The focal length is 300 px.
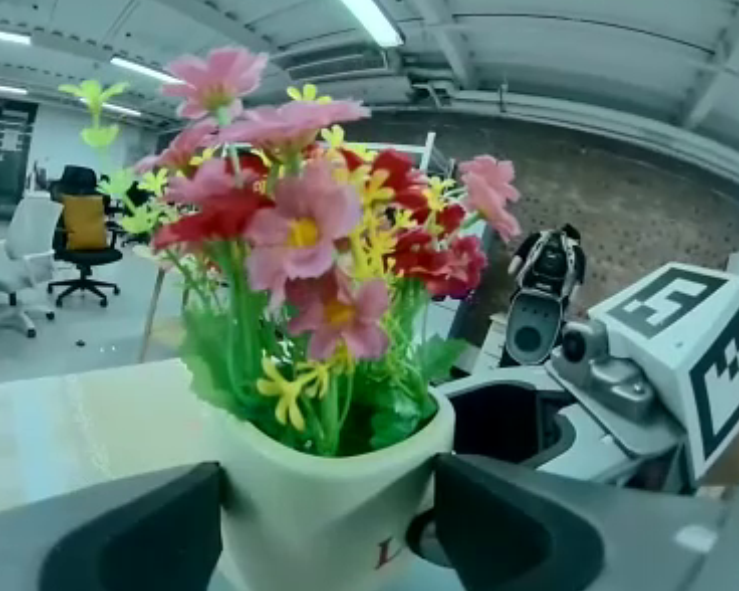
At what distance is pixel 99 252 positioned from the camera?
1.999 m

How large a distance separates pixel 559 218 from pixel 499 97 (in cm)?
118.7

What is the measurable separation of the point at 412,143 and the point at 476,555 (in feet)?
11.951

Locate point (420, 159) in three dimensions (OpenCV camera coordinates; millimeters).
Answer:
(469, -1200, 2608)

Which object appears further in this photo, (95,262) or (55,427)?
(95,262)

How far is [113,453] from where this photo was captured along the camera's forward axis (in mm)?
207

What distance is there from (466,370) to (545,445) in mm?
2979

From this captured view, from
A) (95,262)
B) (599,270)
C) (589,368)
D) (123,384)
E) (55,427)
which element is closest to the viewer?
(589,368)

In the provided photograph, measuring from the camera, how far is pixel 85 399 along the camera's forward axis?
9.86 inches

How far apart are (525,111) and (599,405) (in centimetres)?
308.9

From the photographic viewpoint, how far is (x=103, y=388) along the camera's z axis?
27.9 cm

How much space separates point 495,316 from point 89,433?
259.4 centimetres

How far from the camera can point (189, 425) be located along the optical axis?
29.0 cm

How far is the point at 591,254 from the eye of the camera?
96.35 inches

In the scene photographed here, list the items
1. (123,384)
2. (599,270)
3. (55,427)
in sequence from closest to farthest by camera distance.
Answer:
(55,427)
(123,384)
(599,270)

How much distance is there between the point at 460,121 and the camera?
2969mm

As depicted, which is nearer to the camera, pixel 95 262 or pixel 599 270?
pixel 95 262

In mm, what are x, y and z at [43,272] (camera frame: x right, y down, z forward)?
(-2096, -193, 1314)

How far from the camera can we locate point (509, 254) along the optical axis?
9.224 feet

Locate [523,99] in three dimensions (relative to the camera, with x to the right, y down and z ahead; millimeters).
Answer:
(1354, -1679, 2300)

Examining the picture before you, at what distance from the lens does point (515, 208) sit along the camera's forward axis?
2769 mm

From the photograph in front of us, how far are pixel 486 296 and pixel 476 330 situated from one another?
1.144 feet

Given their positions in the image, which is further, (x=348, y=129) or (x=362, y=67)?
(x=348, y=129)
